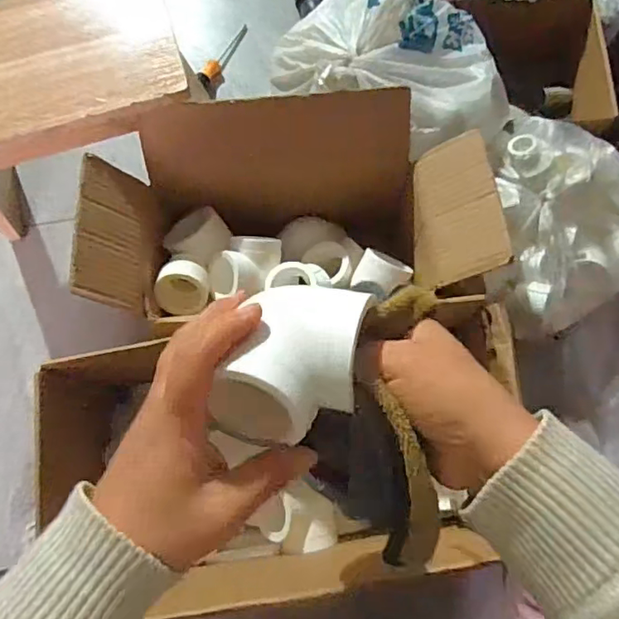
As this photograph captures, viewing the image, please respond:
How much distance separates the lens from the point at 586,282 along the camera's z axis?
697 millimetres

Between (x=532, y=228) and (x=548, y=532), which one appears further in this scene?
(x=532, y=228)

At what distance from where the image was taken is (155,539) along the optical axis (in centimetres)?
26.4

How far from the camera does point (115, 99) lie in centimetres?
60.2

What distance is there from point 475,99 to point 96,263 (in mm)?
476

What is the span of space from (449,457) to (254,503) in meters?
0.100

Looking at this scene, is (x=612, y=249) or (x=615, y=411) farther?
(x=615, y=411)

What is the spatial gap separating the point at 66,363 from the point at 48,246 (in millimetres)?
368

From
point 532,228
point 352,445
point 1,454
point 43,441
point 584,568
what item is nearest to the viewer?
point 584,568

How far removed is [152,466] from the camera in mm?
267

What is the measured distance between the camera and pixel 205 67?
0.889 metres

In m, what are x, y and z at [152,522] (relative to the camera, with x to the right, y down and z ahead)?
(-0.071, 0.095, 0.263)

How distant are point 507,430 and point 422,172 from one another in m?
0.431

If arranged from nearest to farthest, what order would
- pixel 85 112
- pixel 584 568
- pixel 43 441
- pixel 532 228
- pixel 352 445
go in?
pixel 584 568
pixel 352 445
pixel 43 441
pixel 85 112
pixel 532 228

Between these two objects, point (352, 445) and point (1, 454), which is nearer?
point (352, 445)

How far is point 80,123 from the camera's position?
608mm

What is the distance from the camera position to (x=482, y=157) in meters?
0.598

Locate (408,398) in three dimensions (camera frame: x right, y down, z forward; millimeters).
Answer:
(51, 45, 294)

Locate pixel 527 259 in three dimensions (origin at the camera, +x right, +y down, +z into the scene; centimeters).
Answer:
(26.8, -6.3, 69.1)

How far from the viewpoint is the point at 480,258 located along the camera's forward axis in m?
0.601

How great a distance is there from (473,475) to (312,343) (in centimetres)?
10.3

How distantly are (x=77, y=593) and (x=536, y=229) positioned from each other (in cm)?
61.3

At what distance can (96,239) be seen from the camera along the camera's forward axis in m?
0.583
